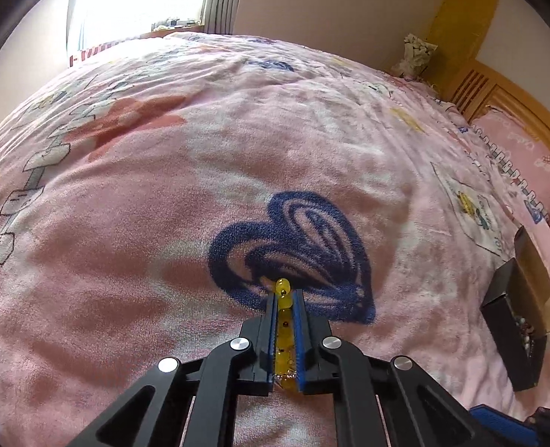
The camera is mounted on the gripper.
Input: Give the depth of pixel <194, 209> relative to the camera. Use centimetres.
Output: 15.8 centimetres.
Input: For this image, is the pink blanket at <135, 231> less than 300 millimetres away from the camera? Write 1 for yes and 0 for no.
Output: 1
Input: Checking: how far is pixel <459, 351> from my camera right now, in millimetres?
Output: 133 millimetres.
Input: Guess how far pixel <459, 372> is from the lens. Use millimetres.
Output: 119 millimetres.
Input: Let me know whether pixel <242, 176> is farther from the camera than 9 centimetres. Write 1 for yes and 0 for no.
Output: 1
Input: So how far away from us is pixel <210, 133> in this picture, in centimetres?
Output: 21.5 centimetres.
